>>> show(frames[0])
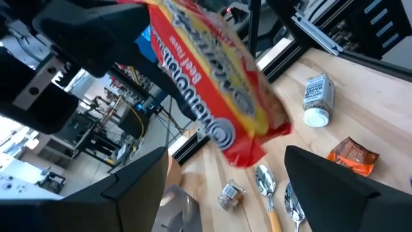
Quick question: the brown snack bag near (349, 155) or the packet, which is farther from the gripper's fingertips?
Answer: the brown snack bag
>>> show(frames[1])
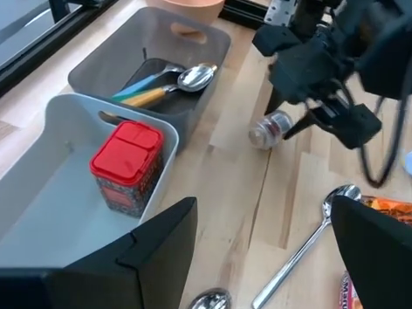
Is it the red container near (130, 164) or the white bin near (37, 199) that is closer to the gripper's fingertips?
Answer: the red container
